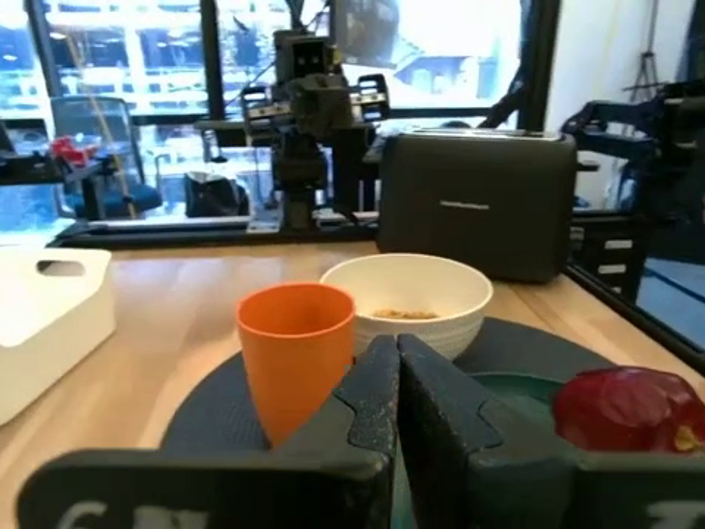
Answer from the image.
[INFO] sensor-to-pixel <43, 160> distance (inches): 74.9
[INFO] sensor-to-pixel <563, 397> distance (inches): 11.1
[INFO] sensor-to-pixel <143, 409> distance (inches): 14.7
